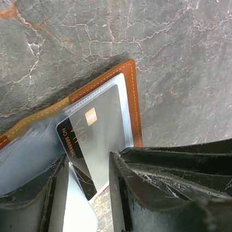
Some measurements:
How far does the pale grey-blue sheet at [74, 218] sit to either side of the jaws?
left 10 millimetres
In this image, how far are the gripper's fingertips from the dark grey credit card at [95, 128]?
roughly 22 millimetres
